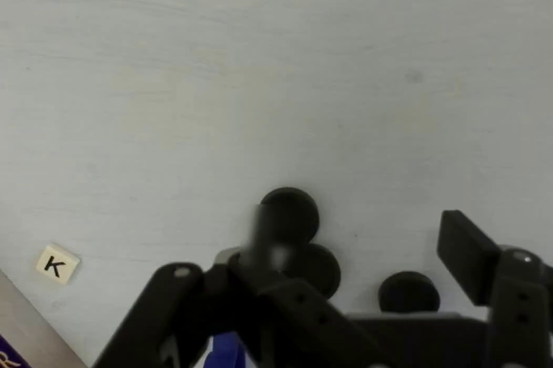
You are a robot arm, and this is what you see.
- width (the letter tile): 20 mm
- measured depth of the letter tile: 215 mm
